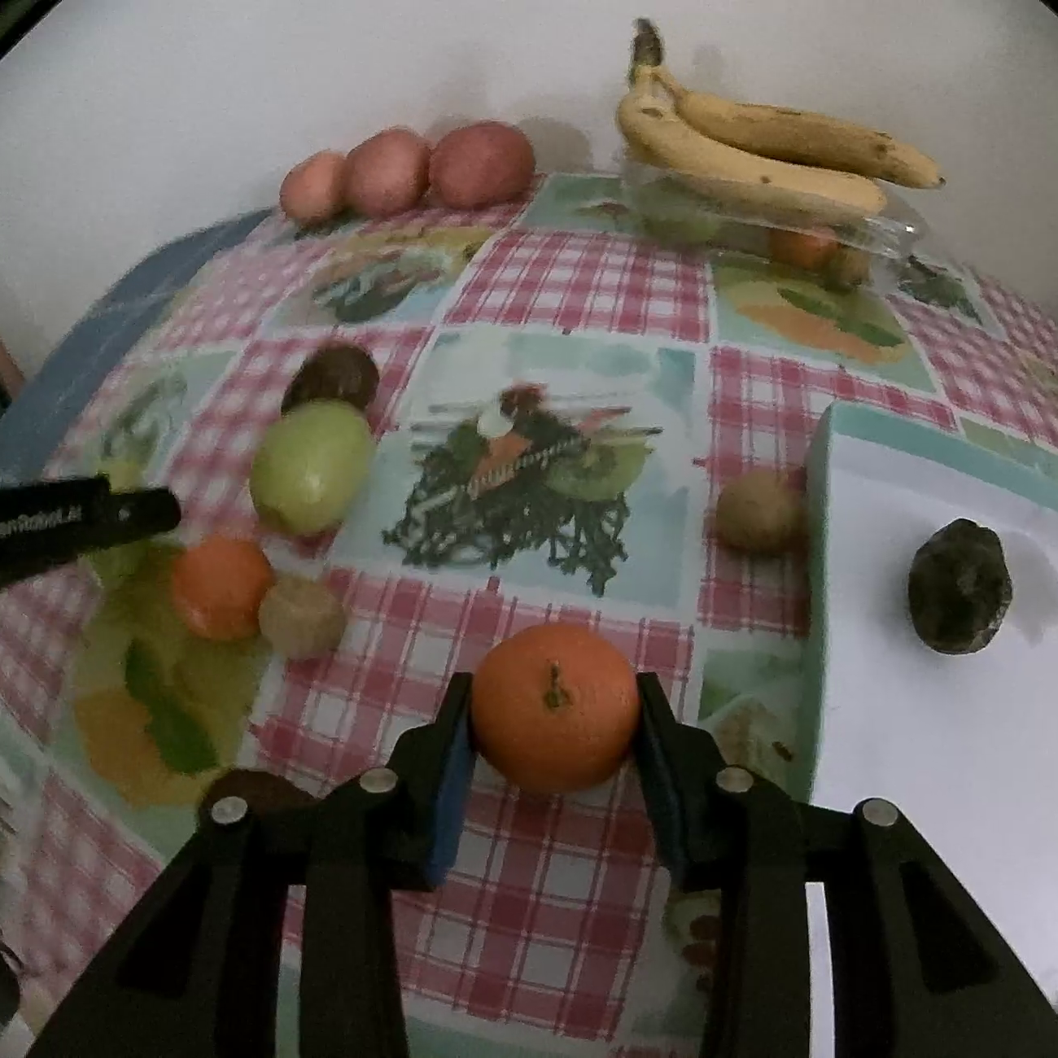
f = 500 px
Which direction, as seen by the camera, would carry the green fruit at pixel (314, 456) away from the dark wrinkled avocado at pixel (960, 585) rather than toward it: right or left? Format: JSON
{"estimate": "left"}
For the dark wrinkled avocado to have a larger x coordinate than the orange fruit at pixel (553, 696), which way must the x-axis increase across the image: right or left? Format: JSON
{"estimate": "right"}
If you cropped rows off the bottom of the photo one at a time, which of the green fruit at pixel (314, 456) or the orange fruit at pixel (553, 696) would disappear first? Format: JSON
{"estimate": "the orange fruit"}
Looking from the bottom of the picture upward, is the green fruit at pixel (314, 456) seen later than the orange fruit at pixel (553, 696)? Format: JSON
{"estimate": "yes"}
If the orange fruit at pixel (553, 696) tows the green fruit at pixel (314, 456) behind it, which way is the pair heading in the image, left or right? Format: JSON
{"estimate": "right"}
